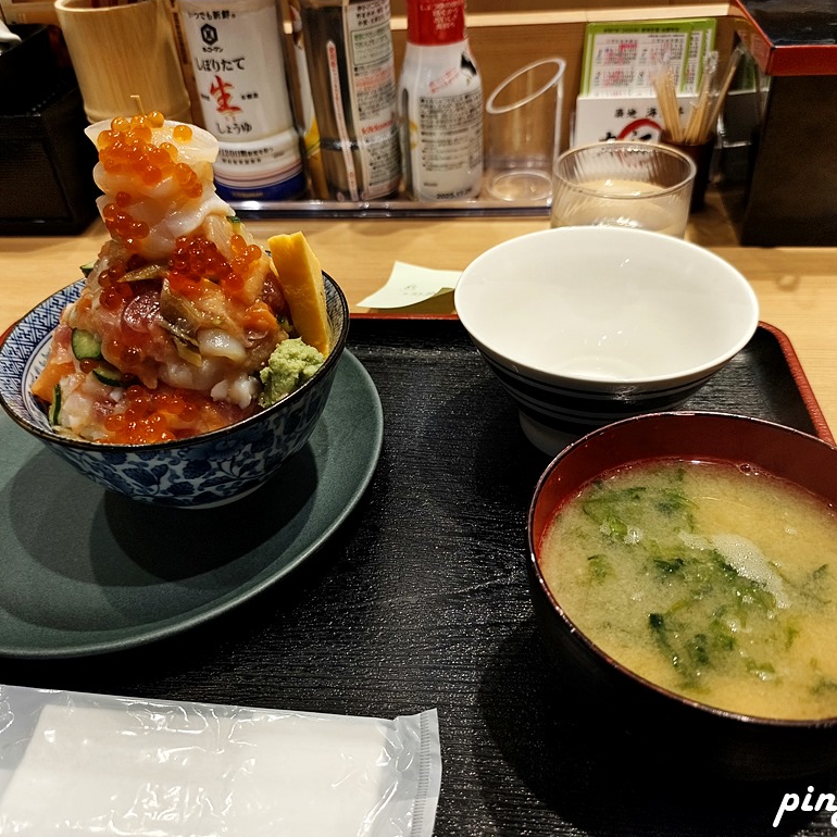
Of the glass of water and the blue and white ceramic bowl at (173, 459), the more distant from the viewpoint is the glass of water.
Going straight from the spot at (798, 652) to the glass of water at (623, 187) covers 304 millimetres.
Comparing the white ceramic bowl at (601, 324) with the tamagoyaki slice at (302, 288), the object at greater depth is the white ceramic bowl.
